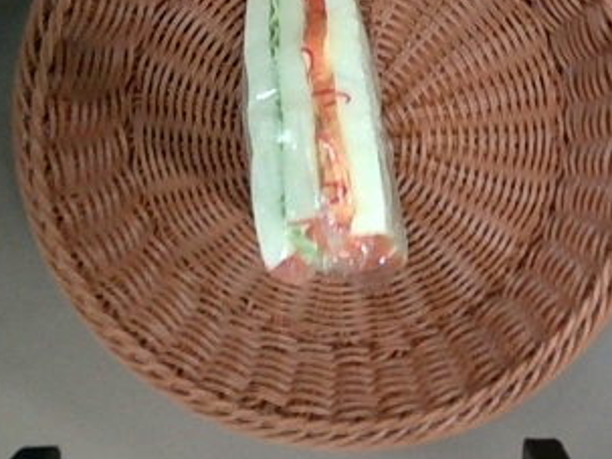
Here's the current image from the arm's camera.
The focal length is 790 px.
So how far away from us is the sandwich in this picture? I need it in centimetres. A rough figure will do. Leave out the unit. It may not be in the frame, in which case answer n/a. 30
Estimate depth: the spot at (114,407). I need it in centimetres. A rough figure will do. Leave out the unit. 47
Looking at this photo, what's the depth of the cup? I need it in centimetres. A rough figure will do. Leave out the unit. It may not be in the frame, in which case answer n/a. n/a
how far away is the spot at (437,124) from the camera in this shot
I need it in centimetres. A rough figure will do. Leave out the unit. 37
